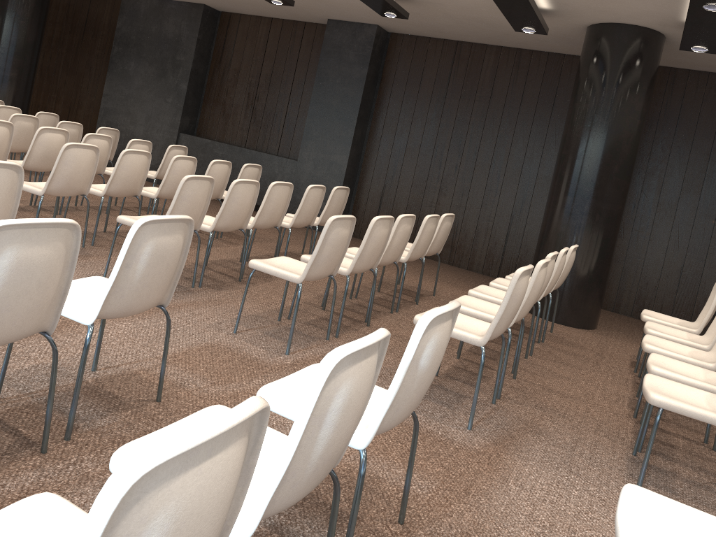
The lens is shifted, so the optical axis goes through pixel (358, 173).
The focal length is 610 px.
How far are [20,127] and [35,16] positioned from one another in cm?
450

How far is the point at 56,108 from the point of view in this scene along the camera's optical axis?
12230mm

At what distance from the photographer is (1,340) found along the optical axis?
6.53 ft

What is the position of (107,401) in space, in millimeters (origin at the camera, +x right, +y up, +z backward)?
(-1110, -1009, -2713)

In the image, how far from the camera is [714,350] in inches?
164

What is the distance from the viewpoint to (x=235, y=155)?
9903mm

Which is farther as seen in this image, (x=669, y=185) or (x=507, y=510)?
(x=669, y=185)

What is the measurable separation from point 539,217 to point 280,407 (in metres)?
6.75

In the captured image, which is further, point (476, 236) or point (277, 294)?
point (476, 236)

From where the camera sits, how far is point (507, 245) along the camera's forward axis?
8.35 meters

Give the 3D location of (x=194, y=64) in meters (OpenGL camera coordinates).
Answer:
(-2.77, 1.85, -10.40)

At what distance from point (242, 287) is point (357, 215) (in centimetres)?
435

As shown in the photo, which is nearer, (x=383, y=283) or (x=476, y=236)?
(x=383, y=283)

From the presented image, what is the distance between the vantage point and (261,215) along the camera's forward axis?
542cm

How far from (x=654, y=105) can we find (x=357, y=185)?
4.21 m

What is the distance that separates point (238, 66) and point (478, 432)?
326 inches

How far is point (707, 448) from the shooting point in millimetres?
3739

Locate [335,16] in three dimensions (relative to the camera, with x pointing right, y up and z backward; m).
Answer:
(-0.32, 2.31, -8.98)

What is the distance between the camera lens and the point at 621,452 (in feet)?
11.1

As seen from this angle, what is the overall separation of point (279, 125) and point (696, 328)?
22.0 feet

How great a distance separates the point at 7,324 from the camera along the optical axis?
6.43 feet

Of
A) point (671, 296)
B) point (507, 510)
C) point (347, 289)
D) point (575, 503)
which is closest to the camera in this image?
point (507, 510)

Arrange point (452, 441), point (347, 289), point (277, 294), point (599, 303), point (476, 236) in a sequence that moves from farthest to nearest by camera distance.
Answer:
point (476, 236), point (599, 303), point (277, 294), point (347, 289), point (452, 441)
